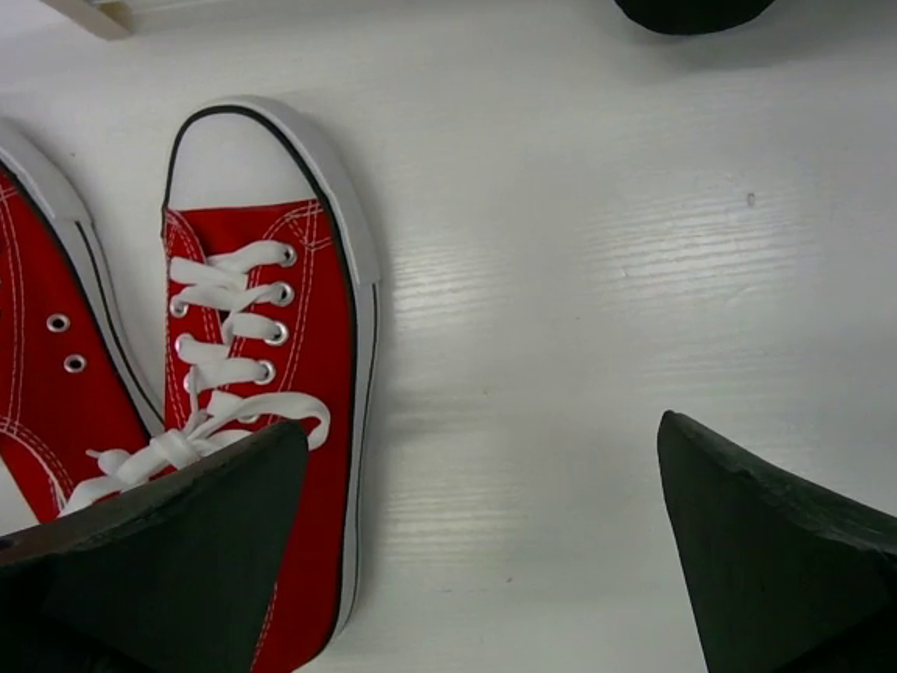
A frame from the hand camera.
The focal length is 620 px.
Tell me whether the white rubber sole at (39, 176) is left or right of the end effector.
Left
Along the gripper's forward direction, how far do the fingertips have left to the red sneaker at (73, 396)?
7.2 centimeters
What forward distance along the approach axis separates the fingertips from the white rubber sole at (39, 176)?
16.5 centimeters
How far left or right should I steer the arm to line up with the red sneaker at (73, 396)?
Left by 17.6 centimeters
